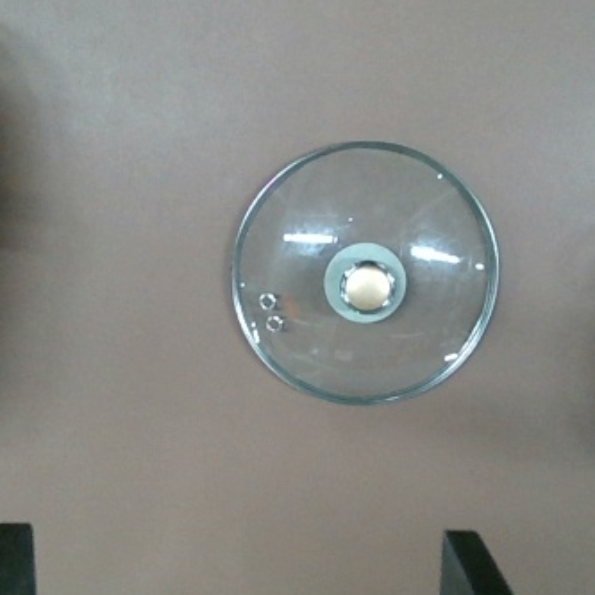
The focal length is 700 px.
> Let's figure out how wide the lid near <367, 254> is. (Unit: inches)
9.5 inches wide.
